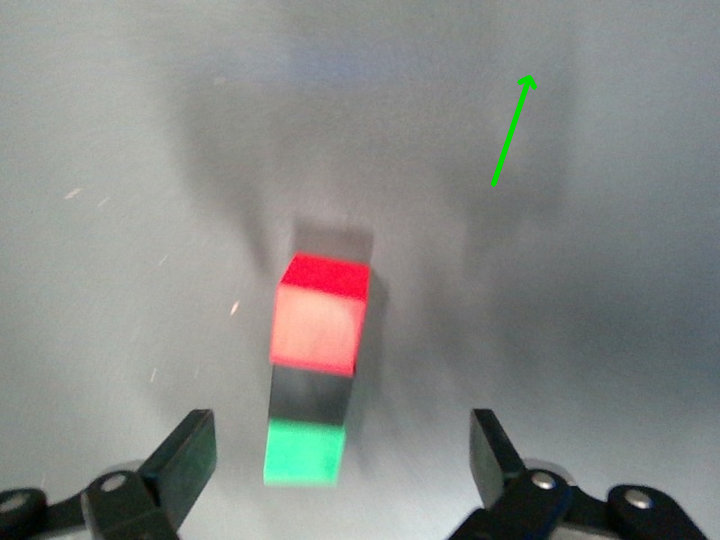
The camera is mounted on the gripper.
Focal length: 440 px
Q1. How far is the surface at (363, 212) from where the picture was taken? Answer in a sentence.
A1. Measured from the camera, the surface at (363, 212) is 0.18 m away.

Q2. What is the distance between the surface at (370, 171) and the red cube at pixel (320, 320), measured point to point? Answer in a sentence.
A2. Measured point to point, the surface at (370, 171) and the red cube at pixel (320, 320) are 0.06 m apart.

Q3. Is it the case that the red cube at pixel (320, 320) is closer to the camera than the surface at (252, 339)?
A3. Yes.

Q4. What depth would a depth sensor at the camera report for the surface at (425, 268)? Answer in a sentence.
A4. In camera coordinates, the surface at (425, 268) has a depth of 0.20 m.

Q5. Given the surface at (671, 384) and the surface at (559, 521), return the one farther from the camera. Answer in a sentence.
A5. For the surface at (671, 384) versus the surface at (559, 521), the deeper object is the surface at (671, 384).

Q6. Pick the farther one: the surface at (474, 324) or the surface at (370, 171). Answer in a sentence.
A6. Between the surface at (370, 171) and the surface at (474, 324), the one that lies farther from the camera is the surface at (474, 324).

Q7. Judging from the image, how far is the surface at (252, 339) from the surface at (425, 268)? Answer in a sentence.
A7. The real-world distance between the surface at (252, 339) and the surface at (425, 268) is approximately 0.09 m.

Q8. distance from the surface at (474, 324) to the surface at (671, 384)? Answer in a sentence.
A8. The direct distance between the surface at (474, 324) and the surface at (671, 384) works out to 0.11 m.

